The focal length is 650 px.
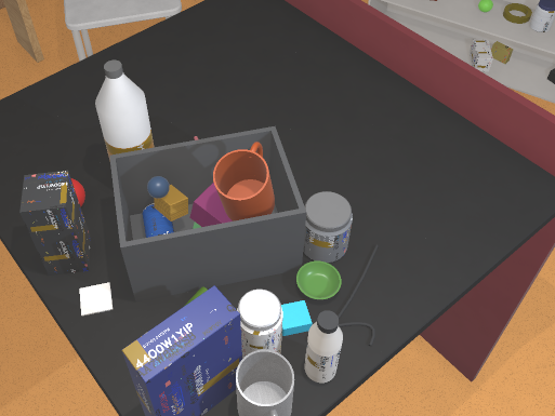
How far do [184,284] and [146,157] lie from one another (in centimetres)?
23.3

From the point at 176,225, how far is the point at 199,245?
19.8cm

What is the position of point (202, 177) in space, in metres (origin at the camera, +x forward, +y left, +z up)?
(1.212, 0.141, 0.057)

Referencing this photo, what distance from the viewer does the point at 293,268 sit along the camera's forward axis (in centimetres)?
117.5

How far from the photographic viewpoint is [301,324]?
109.1 centimetres

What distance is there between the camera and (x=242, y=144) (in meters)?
1.17

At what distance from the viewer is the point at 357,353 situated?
1.09m

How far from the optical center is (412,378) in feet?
6.58

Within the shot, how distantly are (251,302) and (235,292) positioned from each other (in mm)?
188

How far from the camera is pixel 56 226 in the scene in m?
1.05

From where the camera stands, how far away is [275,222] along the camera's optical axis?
1049 mm

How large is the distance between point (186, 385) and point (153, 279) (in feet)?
0.79

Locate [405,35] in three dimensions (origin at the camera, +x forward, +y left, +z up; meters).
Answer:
(1.426, -0.278, 0.379)

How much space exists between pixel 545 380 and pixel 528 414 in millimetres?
125

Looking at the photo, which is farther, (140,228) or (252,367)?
(140,228)

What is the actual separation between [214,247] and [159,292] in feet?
0.48

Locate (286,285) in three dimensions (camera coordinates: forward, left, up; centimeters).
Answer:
(116.3, -1.4, -13.7)

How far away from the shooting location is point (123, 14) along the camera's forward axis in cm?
233.5

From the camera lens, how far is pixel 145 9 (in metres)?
2.36
